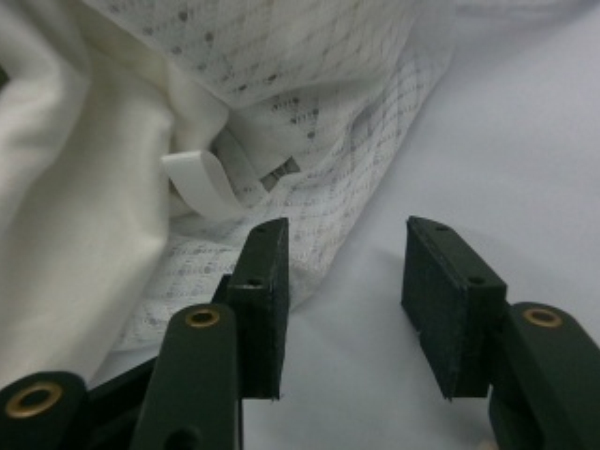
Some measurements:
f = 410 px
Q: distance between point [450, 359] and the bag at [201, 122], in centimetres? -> Somewhere around 12.0 cm.
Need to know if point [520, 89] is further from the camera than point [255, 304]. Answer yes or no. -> Yes.
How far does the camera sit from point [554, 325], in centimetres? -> About 6.5 cm.
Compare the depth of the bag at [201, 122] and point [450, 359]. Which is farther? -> The bag at [201, 122], by depth.
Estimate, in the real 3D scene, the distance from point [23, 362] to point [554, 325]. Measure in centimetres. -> 15.6 cm or so.
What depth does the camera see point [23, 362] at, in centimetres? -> I'd say 13.9 cm.
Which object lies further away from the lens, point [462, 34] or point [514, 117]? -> I'd go with point [462, 34].
